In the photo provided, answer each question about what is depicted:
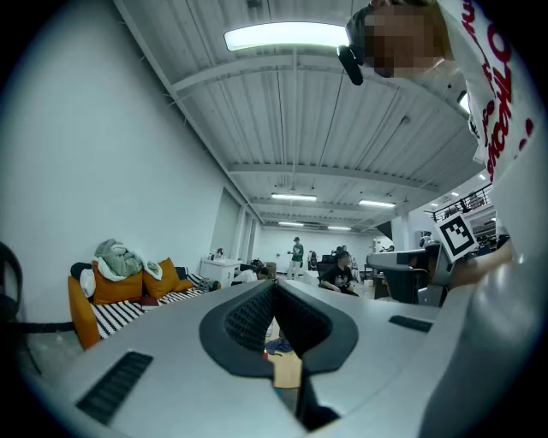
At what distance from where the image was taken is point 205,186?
2.351 metres

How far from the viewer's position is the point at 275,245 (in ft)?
18.555

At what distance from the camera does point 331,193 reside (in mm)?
3718

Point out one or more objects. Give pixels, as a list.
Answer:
- sofa (129, 295)

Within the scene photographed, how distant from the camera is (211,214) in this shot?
2662mm

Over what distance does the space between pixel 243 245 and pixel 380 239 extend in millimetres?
6413

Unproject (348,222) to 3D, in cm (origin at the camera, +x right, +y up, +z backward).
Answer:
(333.2, -27.9, -521.6)

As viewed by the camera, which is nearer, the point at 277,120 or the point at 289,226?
the point at 277,120

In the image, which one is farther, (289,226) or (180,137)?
(289,226)

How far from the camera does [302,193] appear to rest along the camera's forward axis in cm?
388.0

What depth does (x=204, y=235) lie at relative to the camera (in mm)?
2428

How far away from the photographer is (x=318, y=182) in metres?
3.233

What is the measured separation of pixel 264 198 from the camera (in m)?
4.609

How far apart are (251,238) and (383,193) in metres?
5.029

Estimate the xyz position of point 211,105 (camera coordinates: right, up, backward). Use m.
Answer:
(-0.887, 1.626, -1.457)

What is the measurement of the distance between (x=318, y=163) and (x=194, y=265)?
3.179m

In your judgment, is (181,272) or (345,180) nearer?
(181,272)

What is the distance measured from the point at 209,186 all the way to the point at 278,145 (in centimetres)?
159.1
